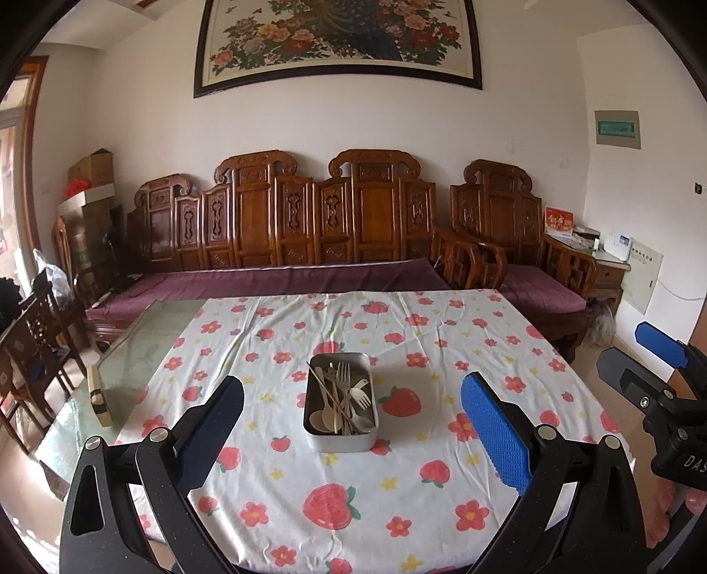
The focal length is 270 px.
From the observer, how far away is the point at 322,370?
563mm

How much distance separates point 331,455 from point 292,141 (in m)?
1.544

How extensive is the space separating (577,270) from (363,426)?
1.496 meters

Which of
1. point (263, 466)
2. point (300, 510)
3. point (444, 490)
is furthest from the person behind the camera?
point (263, 466)

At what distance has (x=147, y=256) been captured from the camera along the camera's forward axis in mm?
1471

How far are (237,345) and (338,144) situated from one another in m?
1.249

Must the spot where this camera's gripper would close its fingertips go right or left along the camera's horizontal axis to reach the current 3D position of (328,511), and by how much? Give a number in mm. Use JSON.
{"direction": "left", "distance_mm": 36}

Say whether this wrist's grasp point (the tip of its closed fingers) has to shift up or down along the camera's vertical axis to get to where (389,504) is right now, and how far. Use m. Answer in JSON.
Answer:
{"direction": "down", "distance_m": 0.266}

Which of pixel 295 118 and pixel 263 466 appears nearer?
pixel 263 466

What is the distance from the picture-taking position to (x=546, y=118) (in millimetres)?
1215

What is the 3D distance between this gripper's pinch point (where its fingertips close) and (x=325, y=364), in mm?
451

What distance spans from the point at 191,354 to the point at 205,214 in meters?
1.159

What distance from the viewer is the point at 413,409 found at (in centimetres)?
48.7

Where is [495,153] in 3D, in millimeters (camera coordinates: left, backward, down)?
(-899, -1372, -931)

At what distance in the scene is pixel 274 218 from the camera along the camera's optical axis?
1.456 metres

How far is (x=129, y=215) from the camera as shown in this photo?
1.385 metres

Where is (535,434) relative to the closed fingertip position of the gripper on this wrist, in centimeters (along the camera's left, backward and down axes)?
(-5.9, 6.5, 0.8)

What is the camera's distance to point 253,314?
0.809 meters

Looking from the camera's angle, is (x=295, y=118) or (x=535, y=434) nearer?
(x=535, y=434)

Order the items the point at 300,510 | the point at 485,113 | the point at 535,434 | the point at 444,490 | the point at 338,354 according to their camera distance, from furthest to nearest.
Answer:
1. the point at 485,113
2. the point at 338,354
3. the point at 444,490
4. the point at 300,510
5. the point at 535,434

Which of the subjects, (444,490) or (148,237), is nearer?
(444,490)

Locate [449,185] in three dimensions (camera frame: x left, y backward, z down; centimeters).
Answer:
(-57.9, -147.1, -69.6)

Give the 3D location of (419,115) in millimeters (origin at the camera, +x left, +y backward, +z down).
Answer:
(-385, -1293, -1082)

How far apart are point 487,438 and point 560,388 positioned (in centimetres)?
61.2

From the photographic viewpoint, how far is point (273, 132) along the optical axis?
1.317 m

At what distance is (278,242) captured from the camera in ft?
4.878

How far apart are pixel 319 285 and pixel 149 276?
48.06 inches
